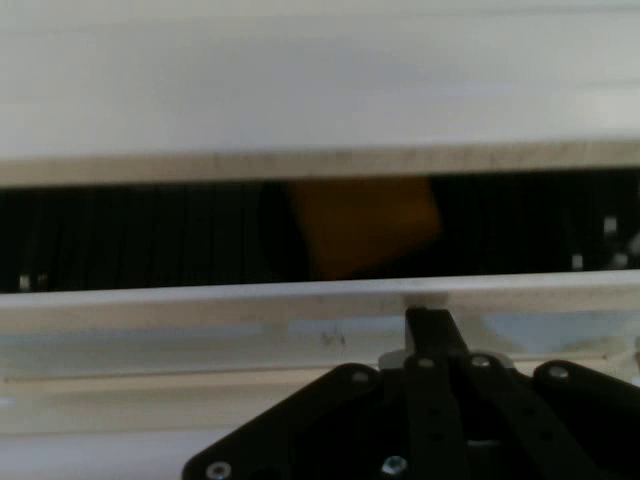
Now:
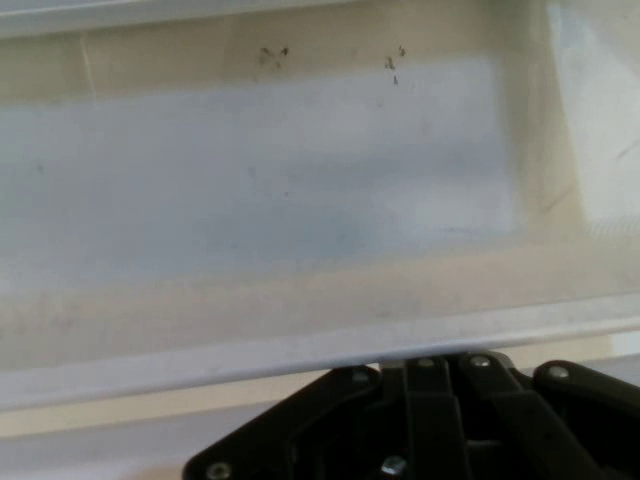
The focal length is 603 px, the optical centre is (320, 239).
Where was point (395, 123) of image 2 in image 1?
out of view
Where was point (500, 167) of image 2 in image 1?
out of view
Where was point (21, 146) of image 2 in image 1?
out of view
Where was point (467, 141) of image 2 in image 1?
out of view
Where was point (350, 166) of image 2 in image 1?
out of view
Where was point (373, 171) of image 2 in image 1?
out of view
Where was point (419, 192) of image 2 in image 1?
out of view
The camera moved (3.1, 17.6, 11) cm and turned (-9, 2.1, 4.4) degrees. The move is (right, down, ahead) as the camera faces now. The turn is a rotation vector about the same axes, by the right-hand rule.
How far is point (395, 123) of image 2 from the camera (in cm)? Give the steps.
Match in image 1: out of view, so can't triangulate
Depth by eye ≈ 34.8 cm
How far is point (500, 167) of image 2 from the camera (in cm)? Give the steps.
Match in image 1: out of view, so can't triangulate
Depth by eye ≈ 33.9 cm
